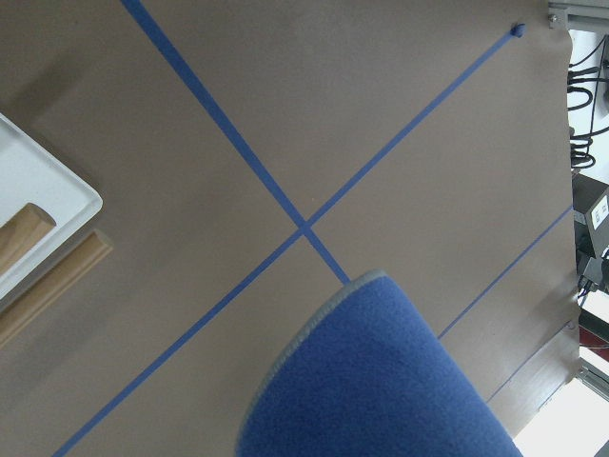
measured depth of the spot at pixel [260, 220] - 42.4 cm
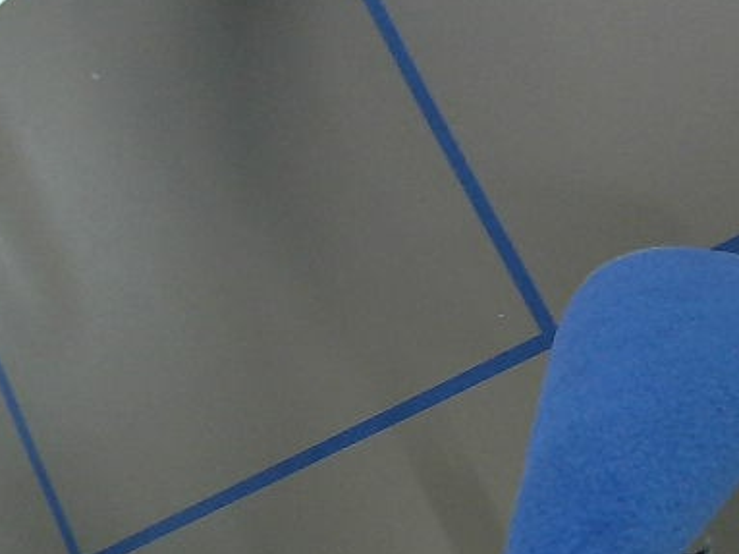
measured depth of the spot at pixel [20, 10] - 66.8 cm
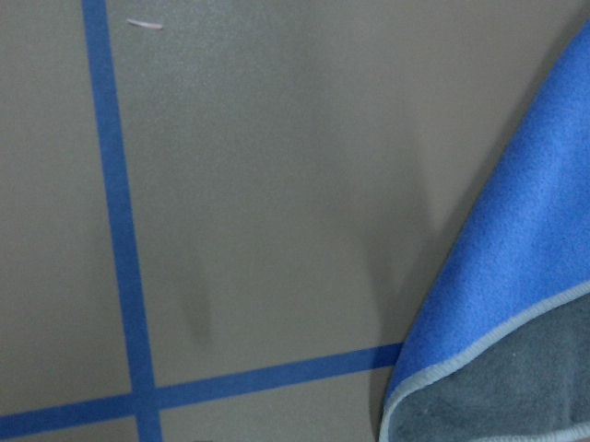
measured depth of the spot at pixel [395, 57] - 20.5 cm
